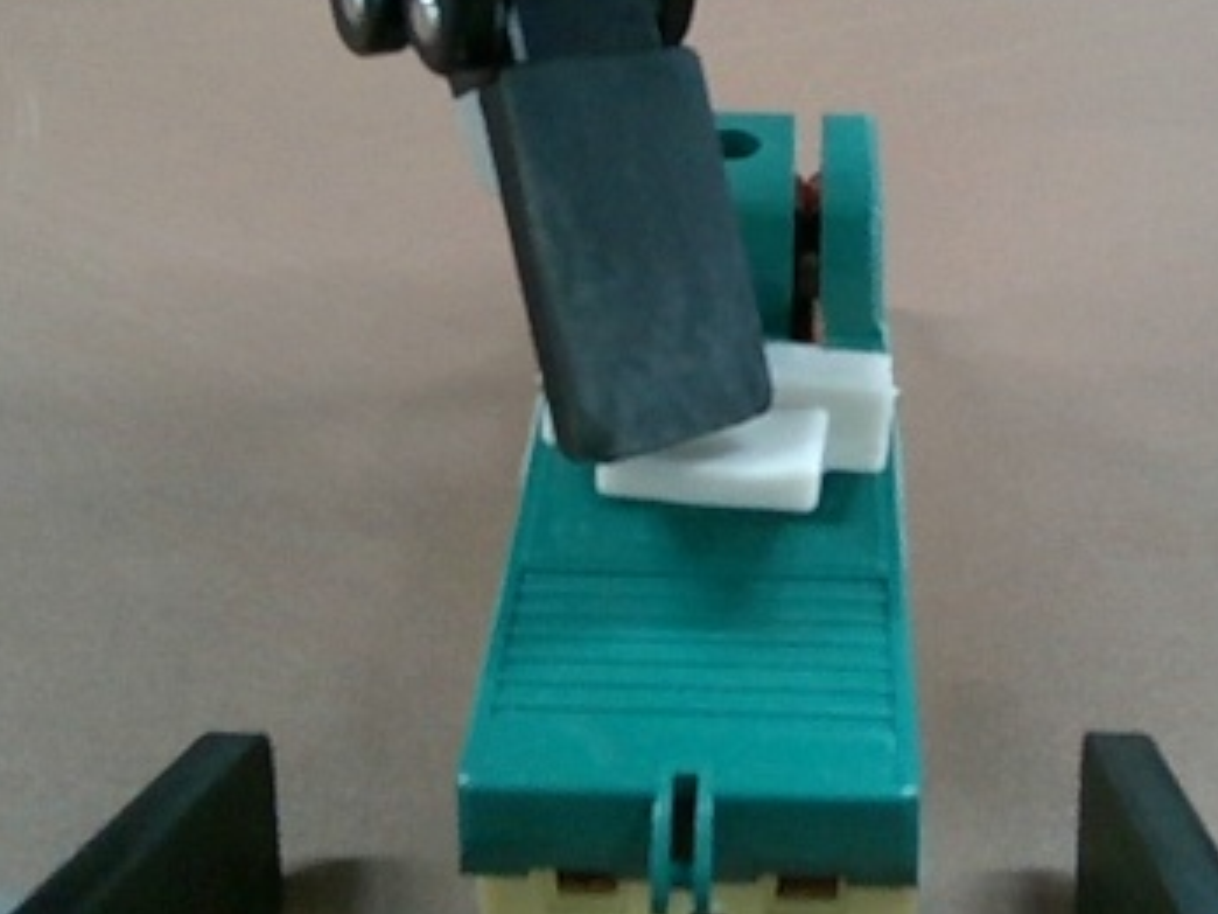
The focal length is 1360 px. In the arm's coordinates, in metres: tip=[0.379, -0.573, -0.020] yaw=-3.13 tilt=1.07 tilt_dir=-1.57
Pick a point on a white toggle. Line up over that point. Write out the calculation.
White toggle: pixel (747, 460)
Going straight down, the gripper lands at: (678, 811)
Offset right in the image: about 0.008 m
Offset up in the image: about 0.006 m
Image right, in the arm's axes = (cos(yaw), sin(yaw)) = (cos(-3.13), sin(-3.13)) = (-1.000, -0.012)
Image up, in the arm's axes = (-sin(yaw), cos(yaw)) = (0.012, -1.000)
Move = offset right * image right + offset up * image up = 0.008 * (-1.000, -0.012) + 0.006 * (0.012, -1.000) = (-0.008, -0.006) m
Target = tip + move = (0.379, -0.573) + (-0.008, -0.006) = (0.371, -0.579) m
Length of the move = sqrt((-0.008)^2 + (-0.006)^2) = 0.010 m
Lined up before moving (within 0.02 m)? 0.010 < 0.02, so yes
